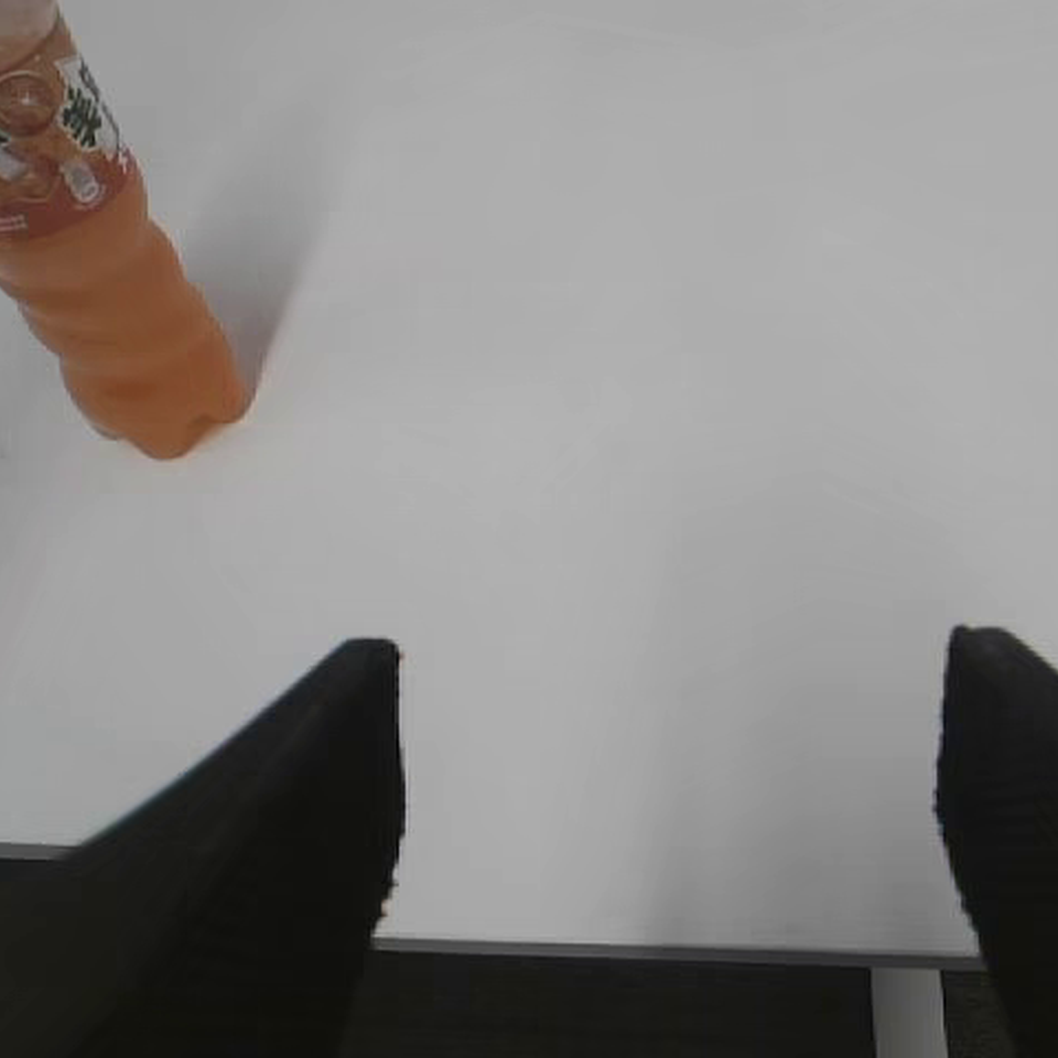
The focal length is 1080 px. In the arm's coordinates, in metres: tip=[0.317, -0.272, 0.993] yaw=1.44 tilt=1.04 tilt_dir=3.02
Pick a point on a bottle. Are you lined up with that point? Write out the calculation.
Bottle: at (109, 285)
Where the gripper would land if lowered vertically: (685, 1044)
Gap right in the image ~ -0.191 m
Gap up in the image ~ 0.225 m
Image right, in the arm's axes = (cos(yaw), sin(yaw)) = (cos(1.44), sin(1.44)) = (0.130, 0.991)
Image up, in the arm's axes = (-sin(yaw), cos(yaw)) = (-0.991, 0.130)
Move = gap right * image right + gap up * image up = -0.191 * (0.130, 0.991) + 0.225 * (-0.991, 0.130) = (-0.248, -0.160) m
Goal = tip + move = (0.317, -0.272) + (-0.248, -0.160) = (0.069, -0.432) m
Distance to move = sqrt((-0.248)**2 + (-0.160)**2) = 0.295 m
Lined up (within 0.02 m)? 0.295 >= 0.02, so no
